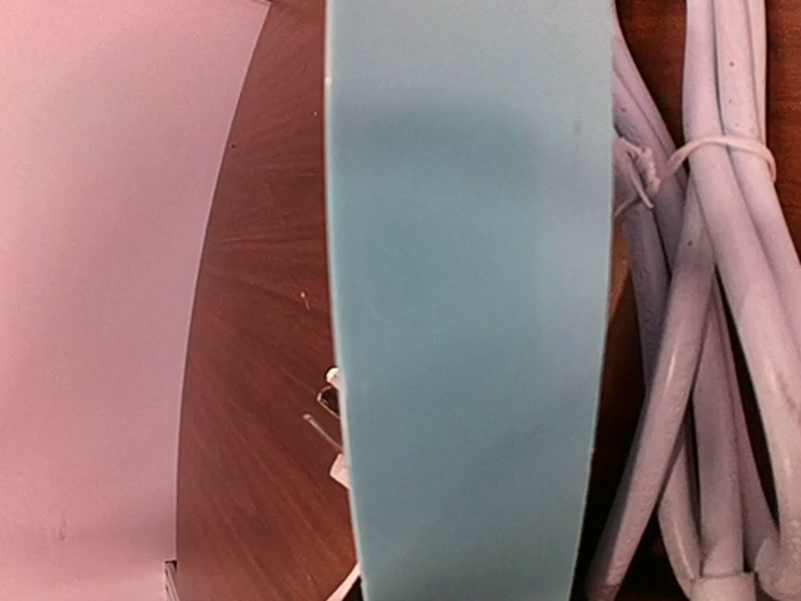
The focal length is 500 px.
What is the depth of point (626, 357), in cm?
10.9
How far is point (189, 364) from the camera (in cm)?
44.5
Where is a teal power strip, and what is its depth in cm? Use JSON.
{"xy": [467, 83], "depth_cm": 4.8}
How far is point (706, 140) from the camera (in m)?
0.081
